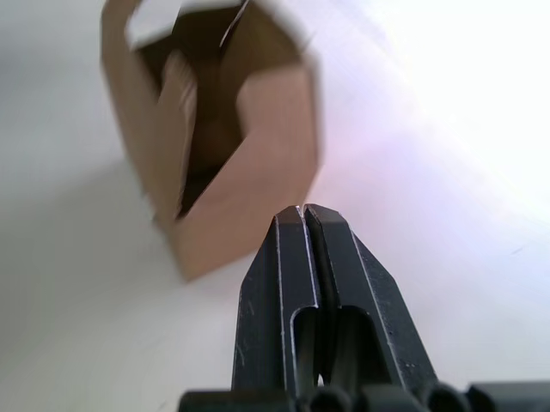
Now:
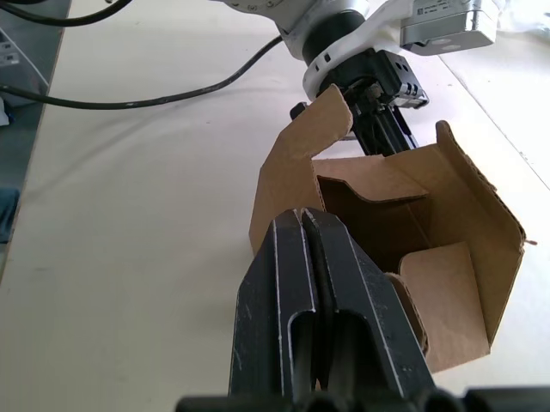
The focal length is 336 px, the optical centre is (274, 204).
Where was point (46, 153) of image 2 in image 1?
out of view
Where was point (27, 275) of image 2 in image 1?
out of view
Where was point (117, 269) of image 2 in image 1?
out of view
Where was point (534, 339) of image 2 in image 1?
[389, 179]
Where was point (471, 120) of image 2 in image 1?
[327, 16]
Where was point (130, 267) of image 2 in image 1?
[2, 202]
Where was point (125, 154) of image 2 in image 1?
out of view
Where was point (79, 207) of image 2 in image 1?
out of view
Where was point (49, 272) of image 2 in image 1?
out of view
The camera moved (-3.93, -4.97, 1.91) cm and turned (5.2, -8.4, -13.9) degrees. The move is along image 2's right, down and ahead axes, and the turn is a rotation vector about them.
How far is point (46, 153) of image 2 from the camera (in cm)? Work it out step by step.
Same point in image 1: out of view, so can't triangulate
Estimated depth ~ 21.4 cm
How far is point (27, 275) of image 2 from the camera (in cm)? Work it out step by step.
Same point in image 1: out of view, so can't triangulate
Estimated depth ~ 16.8 cm
